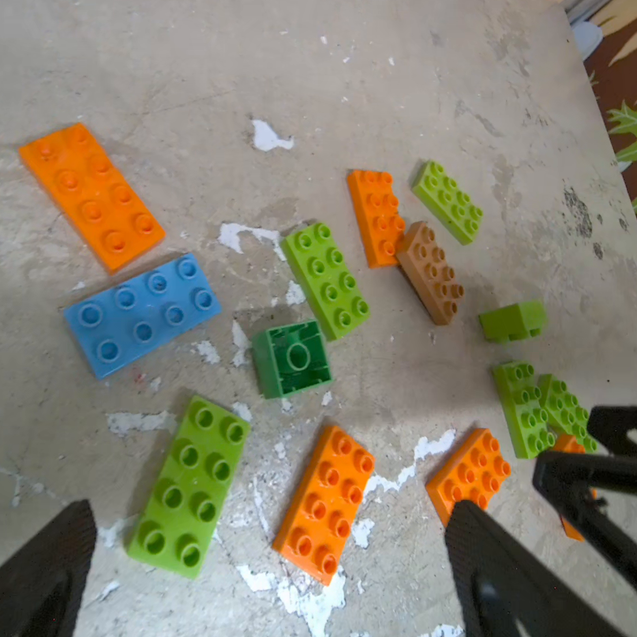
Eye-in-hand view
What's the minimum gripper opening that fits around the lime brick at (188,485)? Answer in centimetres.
3.2 centimeters

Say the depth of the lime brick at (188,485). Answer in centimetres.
16.6 centimeters

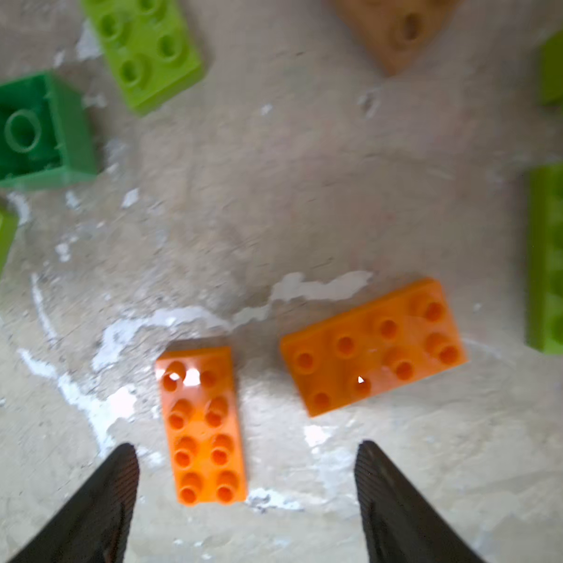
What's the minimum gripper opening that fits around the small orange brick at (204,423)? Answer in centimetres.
3.1 centimeters

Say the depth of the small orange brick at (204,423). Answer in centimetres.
13.1 centimeters

